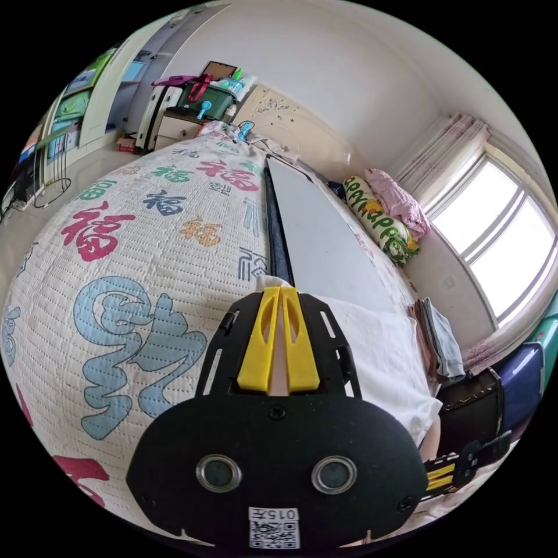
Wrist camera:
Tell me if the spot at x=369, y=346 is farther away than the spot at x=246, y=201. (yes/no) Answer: No.
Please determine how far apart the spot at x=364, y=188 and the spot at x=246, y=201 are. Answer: 263.2 centimetres.
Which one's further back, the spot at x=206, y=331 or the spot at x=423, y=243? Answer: The spot at x=423, y=243.
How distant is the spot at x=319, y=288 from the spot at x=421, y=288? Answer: 262.7 centimetres.
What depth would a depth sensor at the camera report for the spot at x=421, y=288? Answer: 206.2 centimetres.
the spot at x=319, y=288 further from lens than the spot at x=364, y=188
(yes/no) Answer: No.
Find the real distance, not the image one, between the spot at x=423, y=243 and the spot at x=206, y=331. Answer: 318.0 centimetres.
